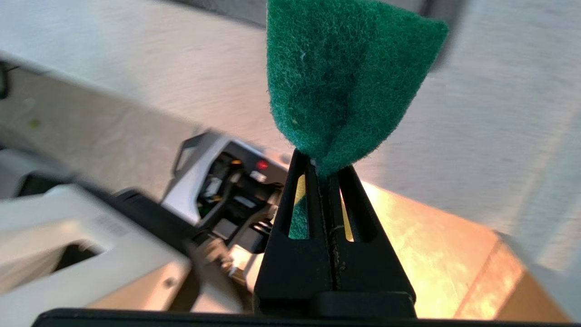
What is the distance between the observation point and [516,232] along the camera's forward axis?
0.796 ft

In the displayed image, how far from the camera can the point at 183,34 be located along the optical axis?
27.6 centimetres

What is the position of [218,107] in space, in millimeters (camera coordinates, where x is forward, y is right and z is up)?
(286, -71, 55)

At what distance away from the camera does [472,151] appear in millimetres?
239

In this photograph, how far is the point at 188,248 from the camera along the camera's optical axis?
1.274 feet

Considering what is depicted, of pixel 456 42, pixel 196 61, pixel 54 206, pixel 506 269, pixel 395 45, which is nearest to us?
pixel 395 45

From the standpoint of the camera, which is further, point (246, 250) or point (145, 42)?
point (246, 250)

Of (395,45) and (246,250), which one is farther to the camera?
(246,250)

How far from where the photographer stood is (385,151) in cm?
25.7

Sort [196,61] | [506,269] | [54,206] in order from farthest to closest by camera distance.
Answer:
[506,269] > [54,206] > [196,61]

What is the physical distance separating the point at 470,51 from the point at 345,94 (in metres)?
0.18

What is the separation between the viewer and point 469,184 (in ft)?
0.81

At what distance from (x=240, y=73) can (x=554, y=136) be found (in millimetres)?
263

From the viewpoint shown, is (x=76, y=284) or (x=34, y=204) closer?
(x=76, y=284)

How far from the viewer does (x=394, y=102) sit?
9.6 cm

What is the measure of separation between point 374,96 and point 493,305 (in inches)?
57.62

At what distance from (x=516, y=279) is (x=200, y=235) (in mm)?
1279

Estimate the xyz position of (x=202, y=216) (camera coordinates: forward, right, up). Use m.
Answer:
(1.095, -0.329, -0.199)

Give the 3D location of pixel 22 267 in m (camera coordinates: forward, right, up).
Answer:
(0.321, -0.296, -0.115)

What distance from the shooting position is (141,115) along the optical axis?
1408mm

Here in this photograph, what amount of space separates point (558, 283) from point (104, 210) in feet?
1.51

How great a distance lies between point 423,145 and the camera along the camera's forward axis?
248mm

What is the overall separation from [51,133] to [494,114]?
197.4cm
